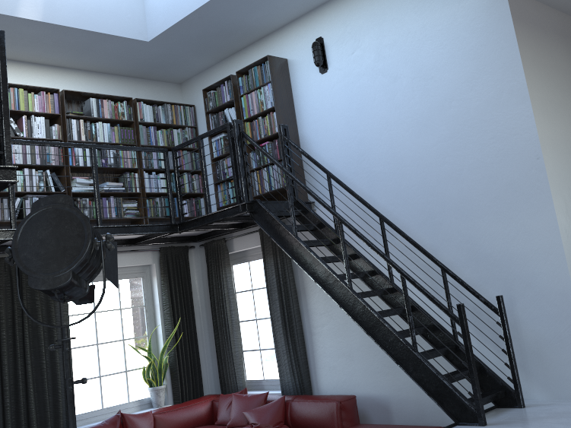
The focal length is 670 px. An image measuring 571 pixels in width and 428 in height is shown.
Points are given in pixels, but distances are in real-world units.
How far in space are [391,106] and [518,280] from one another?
1.99 meters

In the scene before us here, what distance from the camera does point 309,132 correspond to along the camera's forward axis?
280 inches

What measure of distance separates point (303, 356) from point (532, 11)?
4052 mm

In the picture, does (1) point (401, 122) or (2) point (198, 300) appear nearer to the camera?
(1) point (401, 122)

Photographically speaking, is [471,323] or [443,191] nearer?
[471,323]

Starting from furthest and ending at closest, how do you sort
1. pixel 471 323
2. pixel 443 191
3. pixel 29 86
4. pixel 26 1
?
pixel 29 86
pixel 26 1
pixel 443 191
pixel 471 323

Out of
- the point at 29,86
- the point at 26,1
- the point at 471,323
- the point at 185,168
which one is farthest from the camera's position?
the point at 185,168

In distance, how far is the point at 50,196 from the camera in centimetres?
268

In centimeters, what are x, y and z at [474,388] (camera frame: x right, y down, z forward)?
(132, 121, 479)

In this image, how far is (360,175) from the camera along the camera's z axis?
6.62m

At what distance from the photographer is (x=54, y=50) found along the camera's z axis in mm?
7190

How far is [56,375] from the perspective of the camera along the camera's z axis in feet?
22.7

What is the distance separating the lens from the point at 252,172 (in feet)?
24.3

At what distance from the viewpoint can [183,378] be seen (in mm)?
7949

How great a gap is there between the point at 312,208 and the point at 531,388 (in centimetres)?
277

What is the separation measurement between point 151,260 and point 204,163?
170 centimetres

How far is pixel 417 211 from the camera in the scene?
6.14 metres

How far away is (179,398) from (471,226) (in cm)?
401

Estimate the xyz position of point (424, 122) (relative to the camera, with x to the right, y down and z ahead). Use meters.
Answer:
(1.26, -0.83, 6.05)

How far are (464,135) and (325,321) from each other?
2.45 meters

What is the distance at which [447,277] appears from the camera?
593 centimetres

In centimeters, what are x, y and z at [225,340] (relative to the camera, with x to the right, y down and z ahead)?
(-70, 146, 801)

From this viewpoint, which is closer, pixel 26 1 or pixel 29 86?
pixel 26 1
